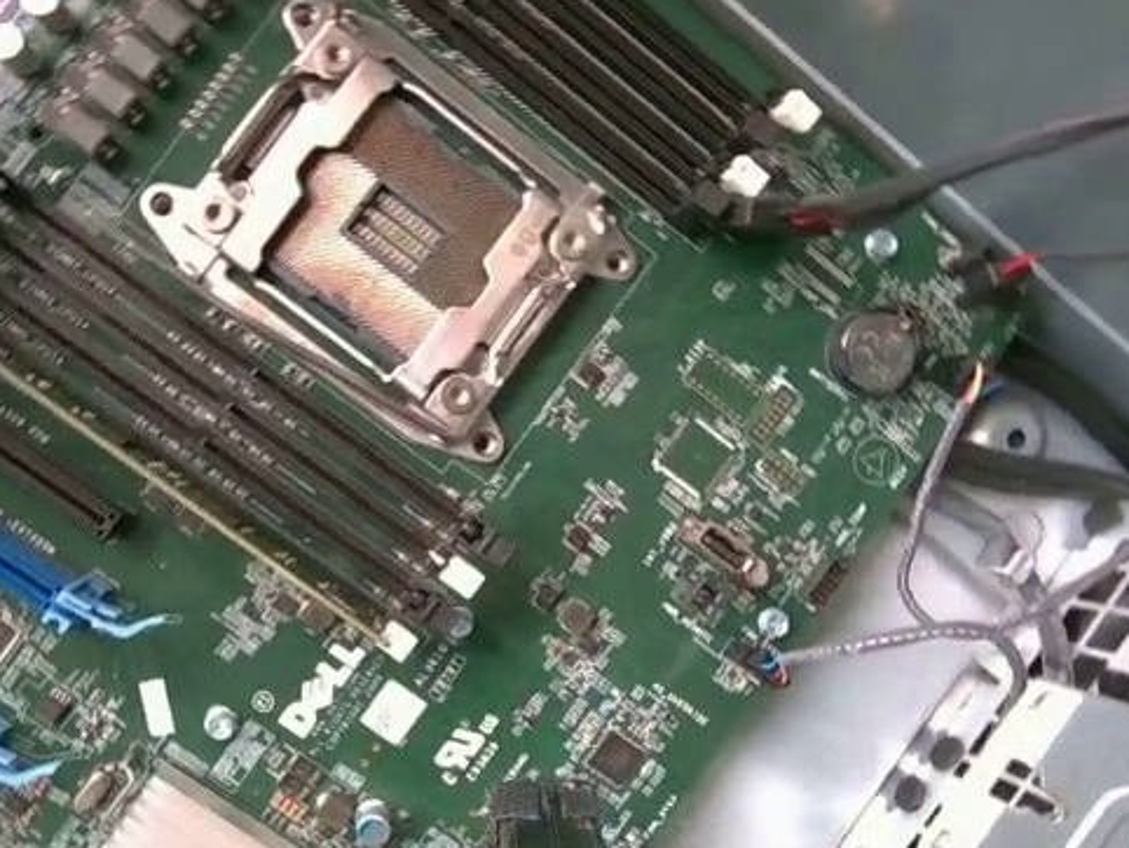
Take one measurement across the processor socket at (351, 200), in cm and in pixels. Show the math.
True size ≈ 8.4 cm
Endpoints: (245, 120), (535, 341)
Apparent size = √((535 − 245)² + (341 − 120)²) = 365 px
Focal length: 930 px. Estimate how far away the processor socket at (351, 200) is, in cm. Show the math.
Distance = focal length × true size ÷ apparent size = 930 × 8.4 ÷ 365 = 21.4 cm
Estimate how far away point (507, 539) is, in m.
0.213
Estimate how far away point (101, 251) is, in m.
0.211
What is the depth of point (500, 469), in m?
0.229
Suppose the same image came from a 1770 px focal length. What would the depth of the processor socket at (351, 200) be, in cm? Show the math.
Distance = focal length × true size ÷ apparent size = 1770 × 8.4 ÷ 365 = 40.7 cm
